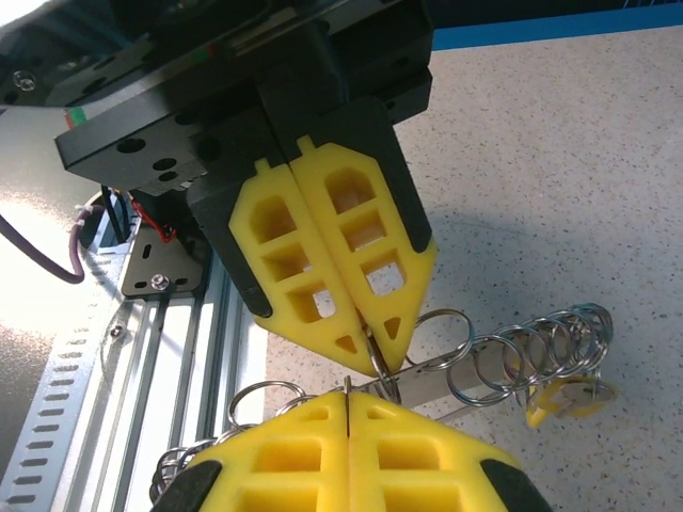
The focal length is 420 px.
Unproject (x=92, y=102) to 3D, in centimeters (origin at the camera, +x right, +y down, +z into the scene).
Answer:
(-5.9, -3.7, 9.7)

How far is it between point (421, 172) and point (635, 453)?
0.279 m

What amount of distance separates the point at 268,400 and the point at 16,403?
19.1cm

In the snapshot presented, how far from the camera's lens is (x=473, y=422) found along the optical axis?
27.4 cm

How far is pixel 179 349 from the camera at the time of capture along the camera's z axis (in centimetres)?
32.1

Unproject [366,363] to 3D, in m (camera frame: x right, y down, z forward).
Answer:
(0.006, 0.027, 0.111)

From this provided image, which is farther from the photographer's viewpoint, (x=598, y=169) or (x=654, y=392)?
(x=598, y=169)

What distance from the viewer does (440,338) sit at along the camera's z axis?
12.21 inches

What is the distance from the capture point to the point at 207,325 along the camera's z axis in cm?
33.3

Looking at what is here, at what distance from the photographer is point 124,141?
9.9 cm

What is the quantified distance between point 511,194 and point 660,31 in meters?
0.359

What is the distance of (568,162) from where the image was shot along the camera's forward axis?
40.3 cm

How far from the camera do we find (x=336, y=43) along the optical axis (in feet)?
0.373

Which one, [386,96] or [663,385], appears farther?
[663,385]

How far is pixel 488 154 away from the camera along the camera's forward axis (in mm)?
419

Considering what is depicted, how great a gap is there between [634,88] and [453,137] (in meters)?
0.220
